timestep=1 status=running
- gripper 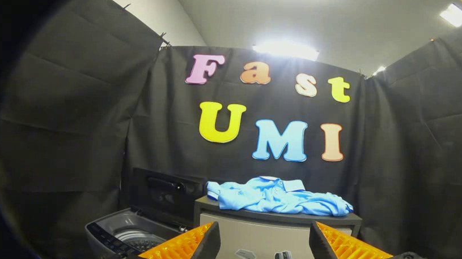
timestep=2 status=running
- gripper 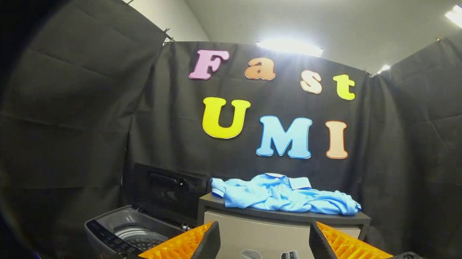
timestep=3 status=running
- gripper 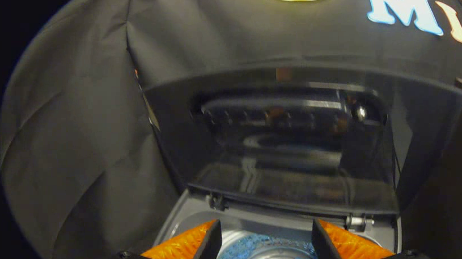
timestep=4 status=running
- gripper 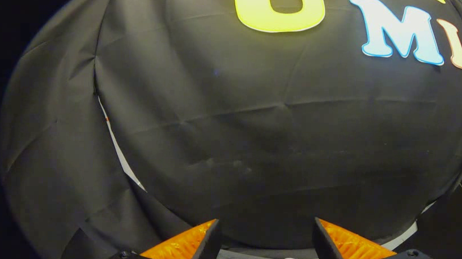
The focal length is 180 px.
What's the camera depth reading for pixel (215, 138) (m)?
0.567 m
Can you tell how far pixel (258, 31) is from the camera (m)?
0.458 m
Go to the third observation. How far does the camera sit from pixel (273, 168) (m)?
0.202 m
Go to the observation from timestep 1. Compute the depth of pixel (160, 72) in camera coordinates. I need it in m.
1.306 m
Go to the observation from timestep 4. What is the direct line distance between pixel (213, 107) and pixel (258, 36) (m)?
0.275 m
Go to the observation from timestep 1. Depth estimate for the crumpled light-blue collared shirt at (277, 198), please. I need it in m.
0.421 m
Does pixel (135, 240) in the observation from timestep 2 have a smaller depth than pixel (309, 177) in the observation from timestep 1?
Yep
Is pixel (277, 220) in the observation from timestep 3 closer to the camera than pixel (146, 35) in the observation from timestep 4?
Yep
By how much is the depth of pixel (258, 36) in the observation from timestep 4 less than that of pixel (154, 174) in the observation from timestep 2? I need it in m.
0.196 m
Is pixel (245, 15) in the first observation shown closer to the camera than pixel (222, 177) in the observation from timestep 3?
Nope
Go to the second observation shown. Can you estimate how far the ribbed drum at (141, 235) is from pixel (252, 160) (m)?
0.844 m
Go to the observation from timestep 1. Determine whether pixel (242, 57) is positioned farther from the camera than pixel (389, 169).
Yep
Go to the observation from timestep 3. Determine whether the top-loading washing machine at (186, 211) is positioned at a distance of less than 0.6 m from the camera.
Yep
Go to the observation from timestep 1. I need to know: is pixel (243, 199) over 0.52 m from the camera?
Nope
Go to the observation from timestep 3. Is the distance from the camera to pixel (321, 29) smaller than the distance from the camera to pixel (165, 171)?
Yep
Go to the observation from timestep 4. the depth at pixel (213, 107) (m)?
0.539 m
